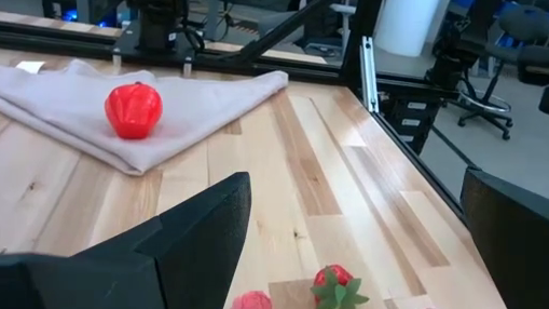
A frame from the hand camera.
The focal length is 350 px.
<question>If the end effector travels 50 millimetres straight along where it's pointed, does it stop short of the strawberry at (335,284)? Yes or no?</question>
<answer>yes</answer>
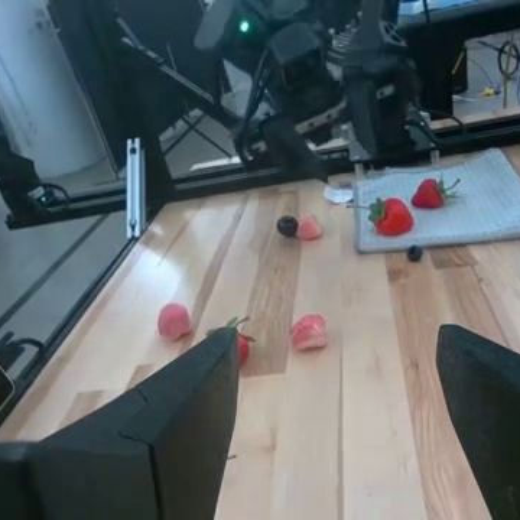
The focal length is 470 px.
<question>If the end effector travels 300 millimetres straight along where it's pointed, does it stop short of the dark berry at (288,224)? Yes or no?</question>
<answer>yes</answer>
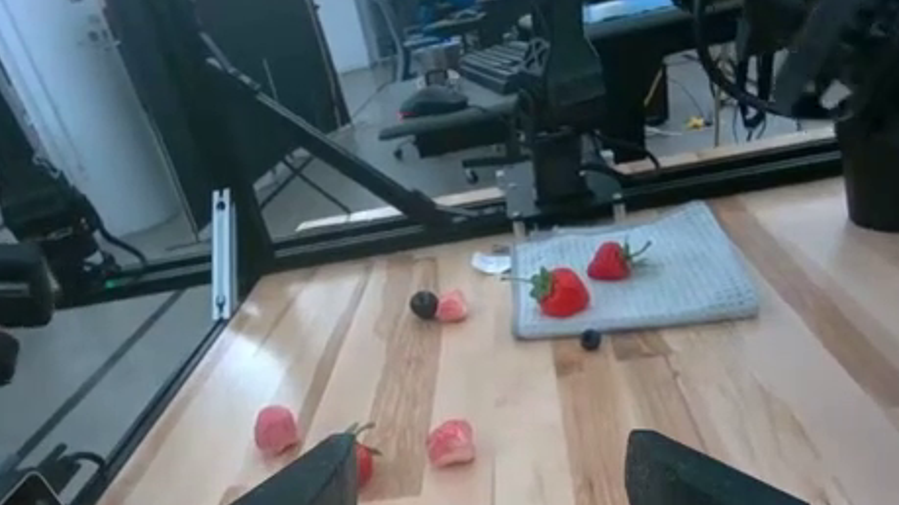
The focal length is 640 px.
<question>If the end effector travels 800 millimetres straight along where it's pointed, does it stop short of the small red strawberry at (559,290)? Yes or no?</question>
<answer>no</answer>
